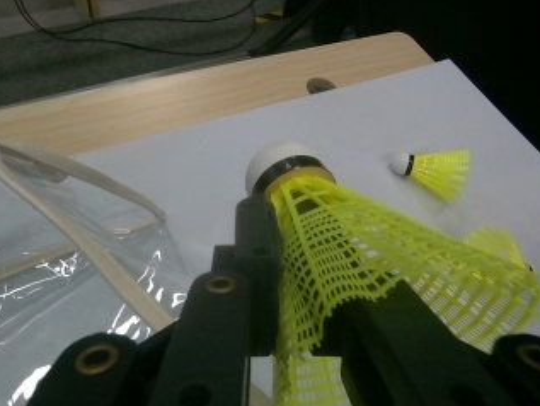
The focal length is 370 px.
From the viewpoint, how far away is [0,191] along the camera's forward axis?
1.096 ft

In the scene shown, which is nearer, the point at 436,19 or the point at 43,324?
the point at 43,324

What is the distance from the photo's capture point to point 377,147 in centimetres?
49.3

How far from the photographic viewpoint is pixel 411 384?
0.052 meters

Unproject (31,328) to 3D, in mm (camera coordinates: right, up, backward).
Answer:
(-196, -103, -288)

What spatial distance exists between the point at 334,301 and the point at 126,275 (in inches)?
3.79

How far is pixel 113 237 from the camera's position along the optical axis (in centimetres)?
33.9

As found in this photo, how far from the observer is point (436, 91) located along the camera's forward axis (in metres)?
0.584

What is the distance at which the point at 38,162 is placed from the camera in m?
0.197

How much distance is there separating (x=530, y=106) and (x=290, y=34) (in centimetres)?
96.1

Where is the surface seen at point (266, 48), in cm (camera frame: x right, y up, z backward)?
(-1.7, 64.8, -155.4)

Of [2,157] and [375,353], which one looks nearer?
[375,353]

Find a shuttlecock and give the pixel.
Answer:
(360,246)

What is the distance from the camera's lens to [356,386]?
6.8 cm

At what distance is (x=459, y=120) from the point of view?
56.4cm

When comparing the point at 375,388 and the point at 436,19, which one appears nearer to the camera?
the point at 375,388

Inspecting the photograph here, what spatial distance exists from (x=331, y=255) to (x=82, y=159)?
14.28 inches

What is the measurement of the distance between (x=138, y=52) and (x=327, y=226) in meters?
1.537
